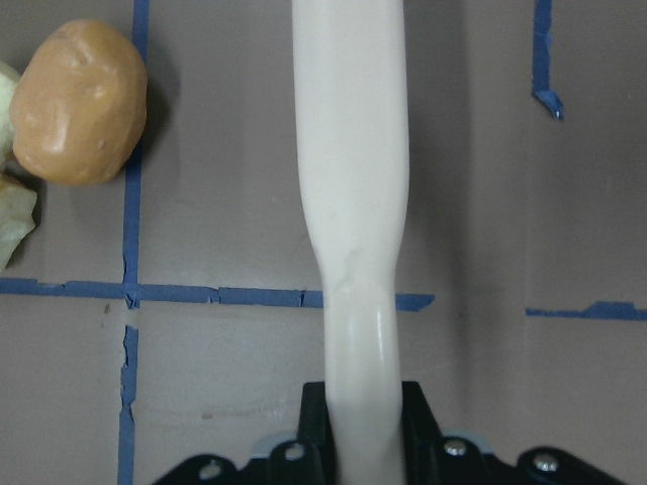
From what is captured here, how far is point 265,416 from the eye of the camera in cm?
27.5

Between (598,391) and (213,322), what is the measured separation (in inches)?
8.77

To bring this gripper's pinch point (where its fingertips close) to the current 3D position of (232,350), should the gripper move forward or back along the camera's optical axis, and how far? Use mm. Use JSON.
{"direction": "forward", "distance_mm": 117}

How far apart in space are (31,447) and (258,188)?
0.210 m

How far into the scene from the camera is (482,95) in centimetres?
26.8

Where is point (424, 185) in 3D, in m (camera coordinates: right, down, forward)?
(0.057, -0.033, 0.270)

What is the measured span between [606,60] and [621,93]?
2.1 centimetres

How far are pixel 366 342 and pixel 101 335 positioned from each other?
209mm

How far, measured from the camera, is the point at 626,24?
0.264 metres

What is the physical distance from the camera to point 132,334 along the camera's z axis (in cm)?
28.1

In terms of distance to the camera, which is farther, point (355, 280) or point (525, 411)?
point (525, 411)

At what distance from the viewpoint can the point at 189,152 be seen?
280 millimetres

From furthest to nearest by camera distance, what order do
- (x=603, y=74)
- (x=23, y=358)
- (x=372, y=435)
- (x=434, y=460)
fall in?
1. (x=23, y=358)
2. (x=603, y=74)
3. (x=372, y=435)
4. (x=434, y=460)

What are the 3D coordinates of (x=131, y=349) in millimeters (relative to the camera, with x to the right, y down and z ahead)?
(-116, 64, 281)

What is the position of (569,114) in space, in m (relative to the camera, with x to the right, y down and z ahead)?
(0.138, -0.072, 0.266)

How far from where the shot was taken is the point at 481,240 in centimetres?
26.8

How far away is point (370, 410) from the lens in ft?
0.437

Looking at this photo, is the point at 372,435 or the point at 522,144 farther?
the point at 522,144

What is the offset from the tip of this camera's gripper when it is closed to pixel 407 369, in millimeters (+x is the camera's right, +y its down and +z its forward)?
(35, 15, 110)

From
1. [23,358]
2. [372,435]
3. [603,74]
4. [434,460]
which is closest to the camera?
[434,460]

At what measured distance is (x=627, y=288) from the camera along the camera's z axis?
0.263 m

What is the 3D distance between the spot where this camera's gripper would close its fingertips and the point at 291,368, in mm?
120

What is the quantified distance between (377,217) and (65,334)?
9.18 inches

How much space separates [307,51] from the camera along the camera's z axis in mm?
146

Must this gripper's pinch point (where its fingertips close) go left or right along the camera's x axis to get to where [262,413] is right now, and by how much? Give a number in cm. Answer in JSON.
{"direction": "left", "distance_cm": 4.9}

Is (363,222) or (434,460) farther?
(363,222)

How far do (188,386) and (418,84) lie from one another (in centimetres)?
22.2
